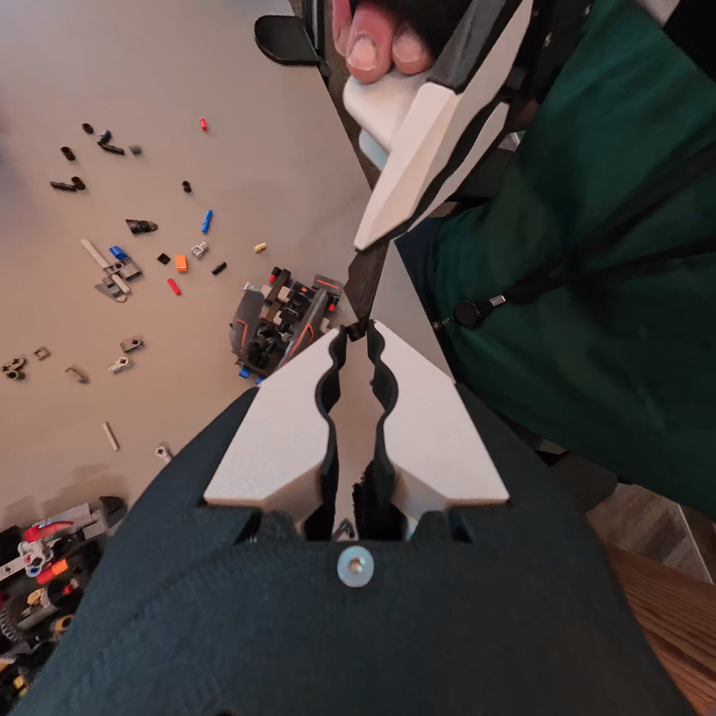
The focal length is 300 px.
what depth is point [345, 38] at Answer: Around 128 millimeters
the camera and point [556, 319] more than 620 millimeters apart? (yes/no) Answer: No
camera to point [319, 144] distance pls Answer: Around 356 millimeters
